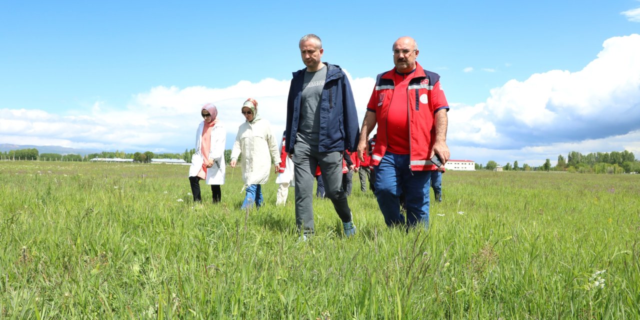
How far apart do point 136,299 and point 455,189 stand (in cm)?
1183

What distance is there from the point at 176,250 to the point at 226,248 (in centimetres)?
40

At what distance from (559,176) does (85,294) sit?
44.0 metres

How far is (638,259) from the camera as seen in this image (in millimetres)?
3043

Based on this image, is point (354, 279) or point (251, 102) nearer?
point (354, 279)

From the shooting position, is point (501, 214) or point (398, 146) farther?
point (501, 214)

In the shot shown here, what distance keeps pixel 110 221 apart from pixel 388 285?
2821 millimetres

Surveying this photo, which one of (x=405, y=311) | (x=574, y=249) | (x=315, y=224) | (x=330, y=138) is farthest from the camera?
(x=315, y=224)

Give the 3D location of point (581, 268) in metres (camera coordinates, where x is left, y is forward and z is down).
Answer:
(-2.04, 3.05, 0.85)

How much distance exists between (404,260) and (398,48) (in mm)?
2469

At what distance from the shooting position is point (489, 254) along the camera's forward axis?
300 centimetres

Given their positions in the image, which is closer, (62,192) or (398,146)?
(398,146)

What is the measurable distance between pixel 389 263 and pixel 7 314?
2.24 meters

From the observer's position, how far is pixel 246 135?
752cm

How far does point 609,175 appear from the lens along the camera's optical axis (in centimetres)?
4819

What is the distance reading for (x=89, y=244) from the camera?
328 cm

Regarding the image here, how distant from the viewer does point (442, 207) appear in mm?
7484

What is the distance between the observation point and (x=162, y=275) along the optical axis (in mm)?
2627

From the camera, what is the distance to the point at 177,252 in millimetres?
3205

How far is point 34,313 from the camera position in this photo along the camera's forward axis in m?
2.05

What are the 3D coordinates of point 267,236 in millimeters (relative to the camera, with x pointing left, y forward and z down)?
(543, 4059, 792)

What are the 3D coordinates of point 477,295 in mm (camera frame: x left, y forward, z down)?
(-974, 2412, 839)

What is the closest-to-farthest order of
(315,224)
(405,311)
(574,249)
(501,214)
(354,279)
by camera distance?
(405,311) → (354,279) → (574,249) → (315,224) → (501,214)
